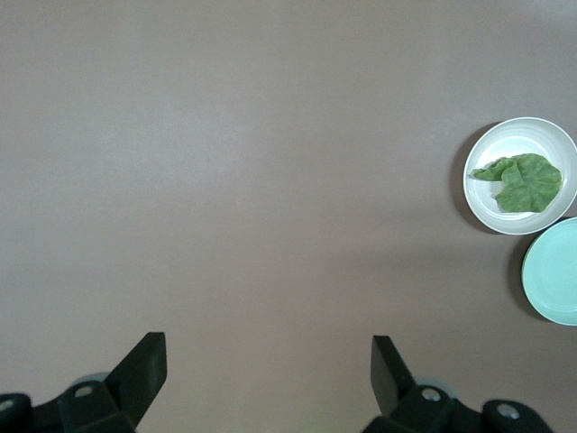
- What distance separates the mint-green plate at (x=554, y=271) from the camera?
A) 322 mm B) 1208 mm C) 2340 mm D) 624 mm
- D
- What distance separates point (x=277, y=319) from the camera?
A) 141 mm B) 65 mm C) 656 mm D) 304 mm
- C
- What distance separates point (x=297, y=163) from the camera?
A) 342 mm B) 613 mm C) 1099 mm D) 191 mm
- B
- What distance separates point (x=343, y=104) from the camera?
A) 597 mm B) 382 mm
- A
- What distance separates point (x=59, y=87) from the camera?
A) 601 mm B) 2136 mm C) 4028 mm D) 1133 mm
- A
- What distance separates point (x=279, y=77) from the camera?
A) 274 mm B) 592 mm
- B
